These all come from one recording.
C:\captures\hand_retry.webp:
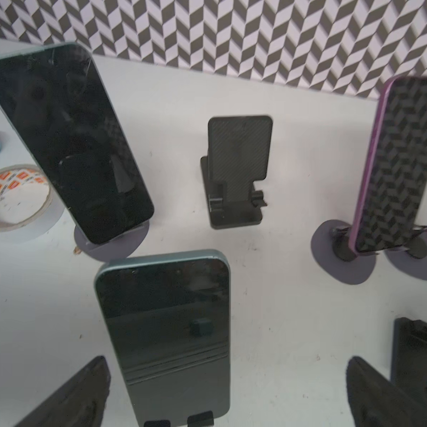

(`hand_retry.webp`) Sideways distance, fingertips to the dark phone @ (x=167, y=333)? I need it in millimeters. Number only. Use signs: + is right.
-31
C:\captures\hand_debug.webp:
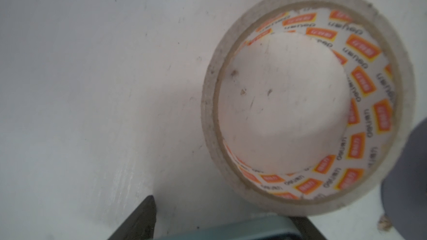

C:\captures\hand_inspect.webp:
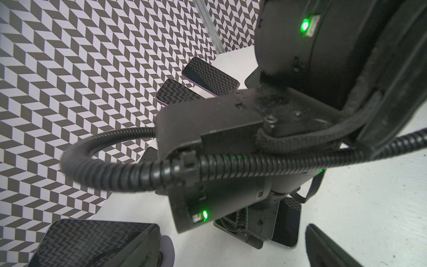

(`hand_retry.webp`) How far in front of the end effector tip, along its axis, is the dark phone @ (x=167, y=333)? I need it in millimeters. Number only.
44
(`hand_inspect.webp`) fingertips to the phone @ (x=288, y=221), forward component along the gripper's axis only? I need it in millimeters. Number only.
99
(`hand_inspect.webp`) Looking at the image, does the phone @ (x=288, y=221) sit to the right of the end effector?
yes
